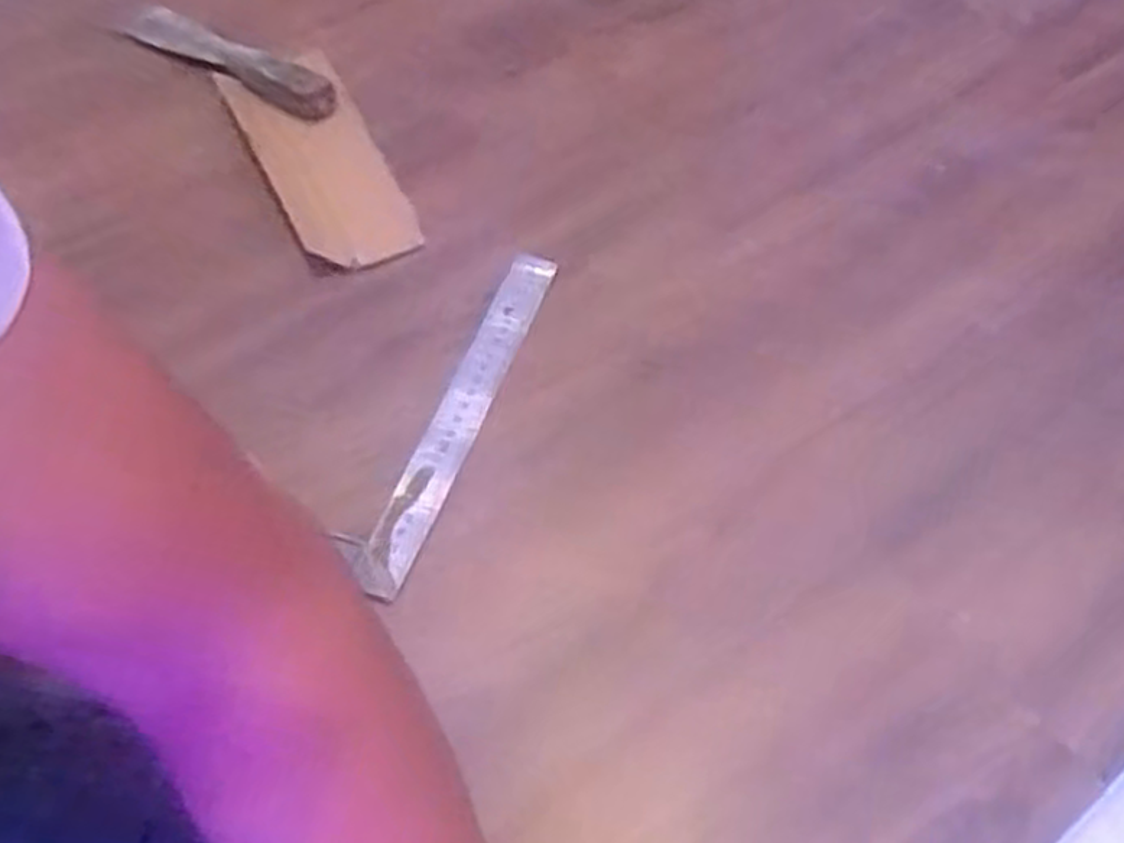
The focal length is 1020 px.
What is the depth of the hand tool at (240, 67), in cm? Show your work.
Edge pixels: (131, 13), (337, 108)
Real size across the view ≈ 16.0 cm
Size in pixels = sqrt((337 - 131)^2 + (108 - 13)^2) = 227 px
Distance from the camera = focal length * real size / size in pixels = 1020 * 16.0 / 227 = 71.9 cm
